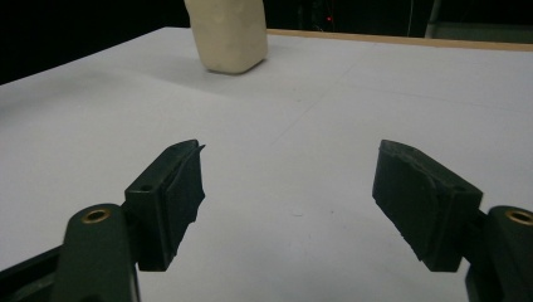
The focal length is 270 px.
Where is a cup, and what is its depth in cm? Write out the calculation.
Pixel: (228, 34)
Edges: (194, 37), (267, 37)
Apparent span = 267 - 194 = 73 px
True span: about 9.7 cm
Distance from the camera = focal length * true span / apparent span = 270 * 9.7 / 73 = 35.9 cm
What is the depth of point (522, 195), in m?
0.165
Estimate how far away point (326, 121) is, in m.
0.255
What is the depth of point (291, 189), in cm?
19.3
